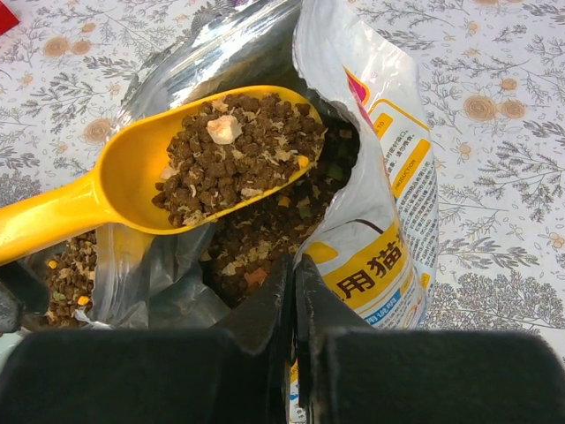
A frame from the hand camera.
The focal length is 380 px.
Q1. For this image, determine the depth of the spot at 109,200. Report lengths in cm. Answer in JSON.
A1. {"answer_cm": 17.4}

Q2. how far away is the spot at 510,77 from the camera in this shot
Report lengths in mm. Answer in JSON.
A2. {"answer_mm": 487}

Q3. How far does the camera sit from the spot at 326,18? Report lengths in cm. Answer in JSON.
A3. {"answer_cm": 19.0}

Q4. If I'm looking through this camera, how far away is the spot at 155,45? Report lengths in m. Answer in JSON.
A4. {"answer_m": 0.567}

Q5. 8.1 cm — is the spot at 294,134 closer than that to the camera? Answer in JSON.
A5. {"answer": false}

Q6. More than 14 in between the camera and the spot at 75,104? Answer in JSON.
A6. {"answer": true}

